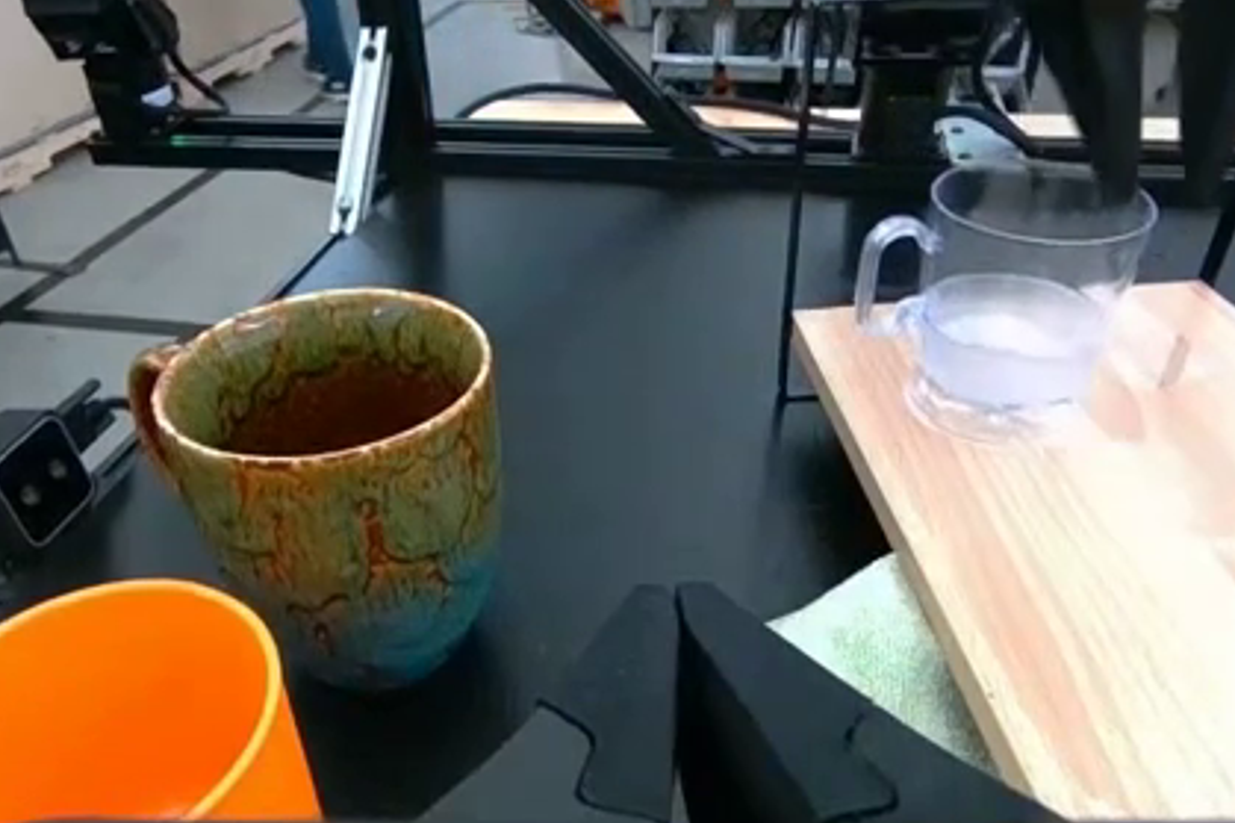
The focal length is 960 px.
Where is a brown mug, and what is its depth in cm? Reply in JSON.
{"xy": [313, 414], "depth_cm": 33.7}
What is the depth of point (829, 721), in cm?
7.1
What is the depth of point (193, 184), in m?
3.421
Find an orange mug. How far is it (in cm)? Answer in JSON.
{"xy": [104, 715], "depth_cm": 25.8}
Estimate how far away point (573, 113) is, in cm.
81.6
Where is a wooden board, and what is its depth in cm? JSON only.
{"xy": [1209, 573], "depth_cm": 30.0}
